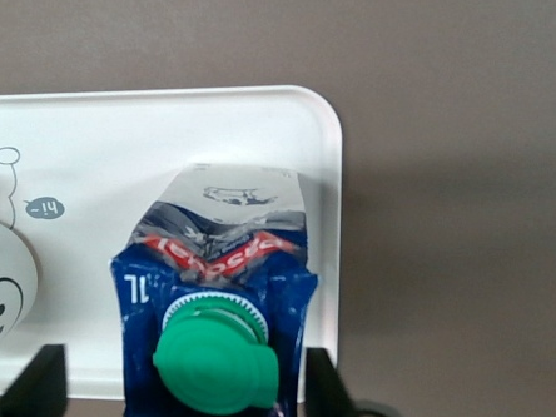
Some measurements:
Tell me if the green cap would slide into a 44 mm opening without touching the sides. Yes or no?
Yes.
